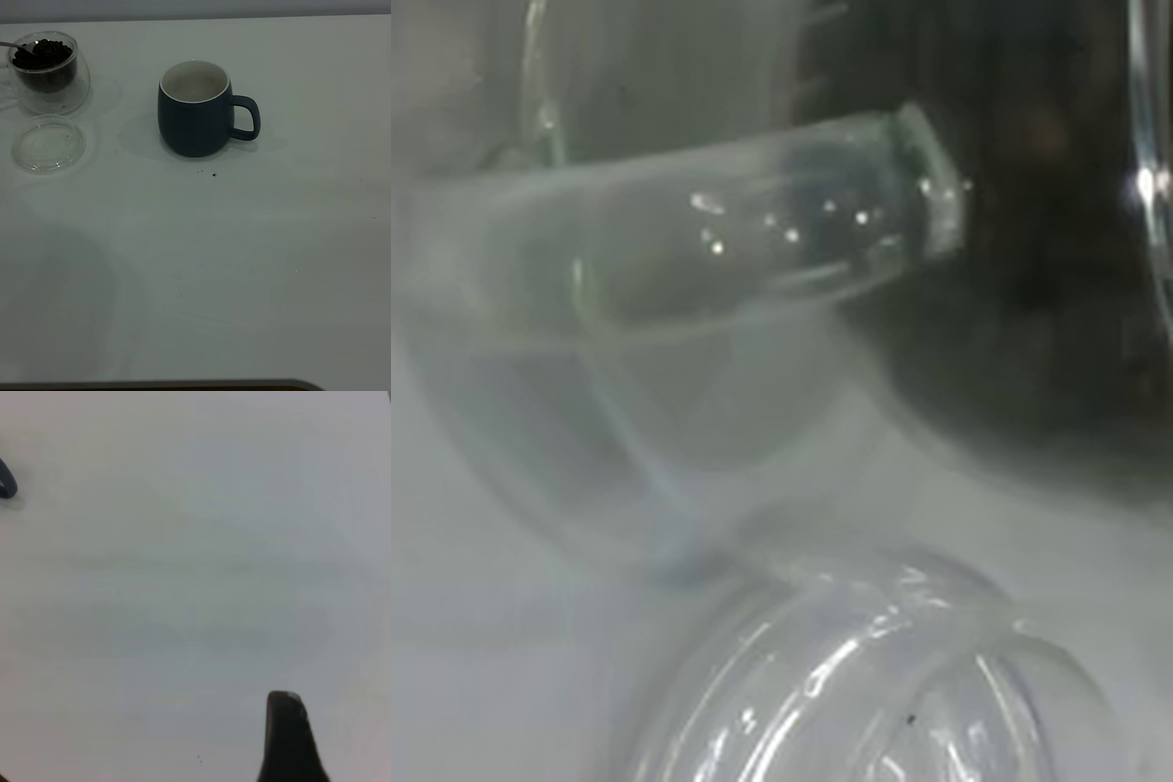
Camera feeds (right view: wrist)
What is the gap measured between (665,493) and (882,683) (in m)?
0.048

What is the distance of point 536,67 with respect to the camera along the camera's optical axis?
0.721 ft

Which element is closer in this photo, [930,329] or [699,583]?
[930,329]

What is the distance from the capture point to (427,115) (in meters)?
0.209

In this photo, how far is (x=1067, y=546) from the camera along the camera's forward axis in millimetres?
308

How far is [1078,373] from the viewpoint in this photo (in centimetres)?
18.5

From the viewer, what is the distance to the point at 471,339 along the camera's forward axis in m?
0.214

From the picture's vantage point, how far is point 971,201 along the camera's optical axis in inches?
7.31

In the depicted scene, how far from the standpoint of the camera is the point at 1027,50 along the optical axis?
0.590ft

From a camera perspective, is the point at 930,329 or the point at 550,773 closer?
the point at 930,329

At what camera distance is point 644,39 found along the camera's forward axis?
0.228 meters

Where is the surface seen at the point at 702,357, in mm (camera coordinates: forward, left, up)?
(241, 9, 4)

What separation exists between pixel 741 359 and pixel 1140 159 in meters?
0.083

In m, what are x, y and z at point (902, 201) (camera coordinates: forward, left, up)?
(0.165, -0.009, 0.015)

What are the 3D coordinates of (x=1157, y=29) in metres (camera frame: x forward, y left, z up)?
(0.171, -0.031, 0.030)

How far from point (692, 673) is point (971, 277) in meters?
0.072

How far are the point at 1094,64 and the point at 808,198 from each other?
0.030 metres

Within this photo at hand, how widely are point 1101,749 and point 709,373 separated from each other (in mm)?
107

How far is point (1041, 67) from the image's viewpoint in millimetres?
178

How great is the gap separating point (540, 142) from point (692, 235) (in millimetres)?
64
